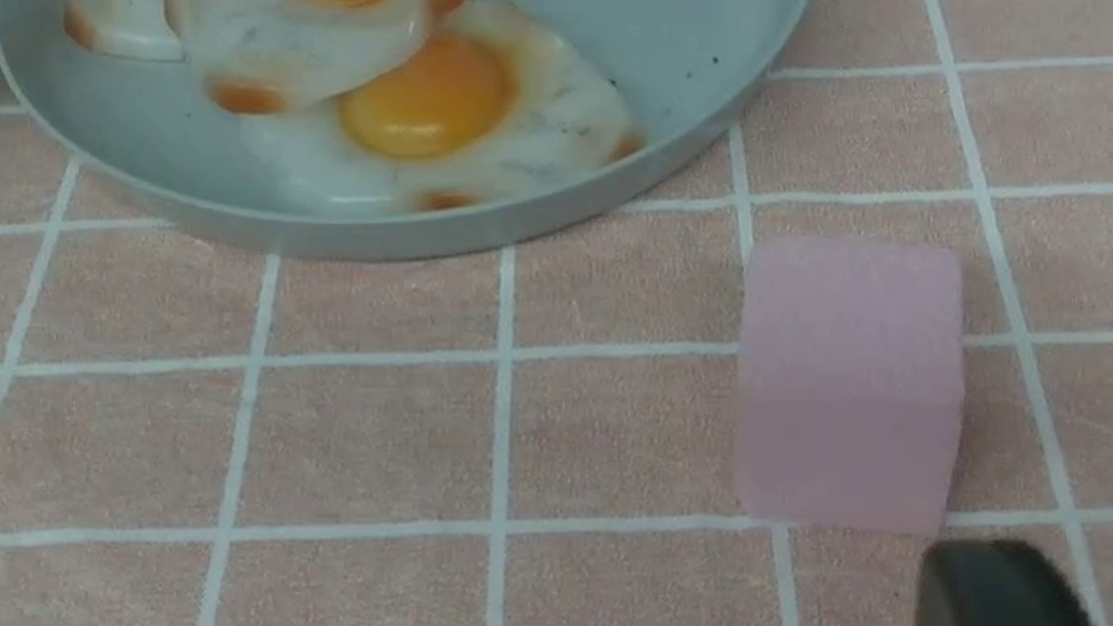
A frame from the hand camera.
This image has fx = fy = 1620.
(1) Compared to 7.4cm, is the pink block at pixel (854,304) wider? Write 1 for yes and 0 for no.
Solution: 0
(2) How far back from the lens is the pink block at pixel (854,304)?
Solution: 26.6cm
